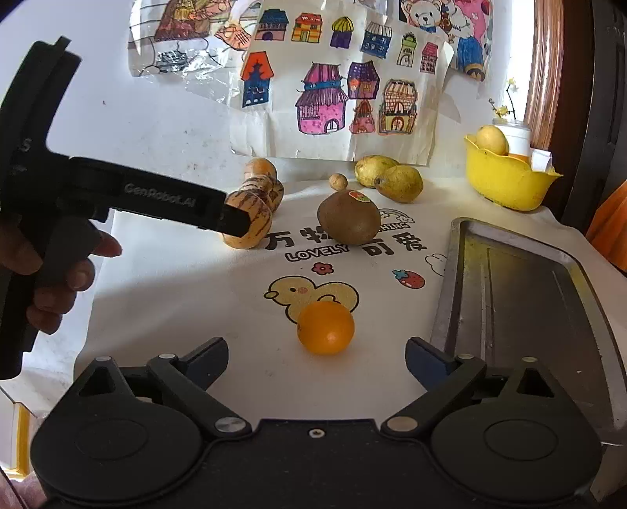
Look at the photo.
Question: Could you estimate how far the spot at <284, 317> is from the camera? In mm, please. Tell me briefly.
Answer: Looks like 209 millimetres.

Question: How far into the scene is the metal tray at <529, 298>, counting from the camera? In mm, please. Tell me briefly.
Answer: I'd say 244 millimetres.

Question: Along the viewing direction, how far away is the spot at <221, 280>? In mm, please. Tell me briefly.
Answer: Looks like 235 millimetres.

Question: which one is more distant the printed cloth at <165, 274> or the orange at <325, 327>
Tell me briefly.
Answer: It's the printed cloth.

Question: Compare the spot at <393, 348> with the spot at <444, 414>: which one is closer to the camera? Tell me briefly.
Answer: Closer: the spot at <444, 414>

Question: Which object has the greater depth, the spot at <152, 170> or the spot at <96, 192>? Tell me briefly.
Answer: The spot at <152, 170> is deeper.

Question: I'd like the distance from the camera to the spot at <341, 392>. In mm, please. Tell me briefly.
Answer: Close to 162 millimetres.

